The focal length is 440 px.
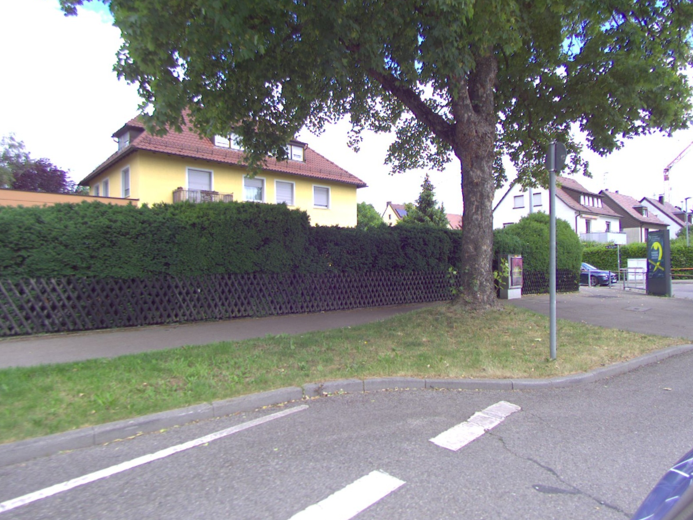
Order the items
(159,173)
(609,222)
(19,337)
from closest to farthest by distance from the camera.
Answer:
(19,337), (159,173), (609,222)

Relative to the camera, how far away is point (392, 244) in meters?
12.0

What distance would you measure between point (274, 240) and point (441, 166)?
22.6ft

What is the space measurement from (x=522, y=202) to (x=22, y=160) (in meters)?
45.7

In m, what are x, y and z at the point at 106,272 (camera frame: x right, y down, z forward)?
(-4.28, 0.21, 7.67)

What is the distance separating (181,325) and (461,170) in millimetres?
6617

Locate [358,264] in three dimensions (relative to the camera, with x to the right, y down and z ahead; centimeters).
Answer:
(31, 10, 1127)

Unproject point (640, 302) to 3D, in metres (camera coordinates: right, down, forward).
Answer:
(8.90, 1.24, 13.45)

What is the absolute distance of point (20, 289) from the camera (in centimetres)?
709

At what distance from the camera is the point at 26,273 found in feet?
22.9

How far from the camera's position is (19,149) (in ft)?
101

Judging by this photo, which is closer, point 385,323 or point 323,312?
point 385,323

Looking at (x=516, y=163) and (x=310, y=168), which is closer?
(x=516, y=163)

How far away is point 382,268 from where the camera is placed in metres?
11.8

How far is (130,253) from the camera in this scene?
786cm

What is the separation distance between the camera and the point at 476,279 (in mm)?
9042

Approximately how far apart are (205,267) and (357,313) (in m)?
3.51

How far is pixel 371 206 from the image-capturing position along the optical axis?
62.2 meters

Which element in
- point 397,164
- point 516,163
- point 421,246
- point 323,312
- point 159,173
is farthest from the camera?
point 159,173

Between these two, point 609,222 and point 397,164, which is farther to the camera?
point 609,222

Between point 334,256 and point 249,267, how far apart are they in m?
2.31

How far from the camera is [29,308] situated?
7.47 m

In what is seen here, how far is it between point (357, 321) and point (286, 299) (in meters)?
1.96
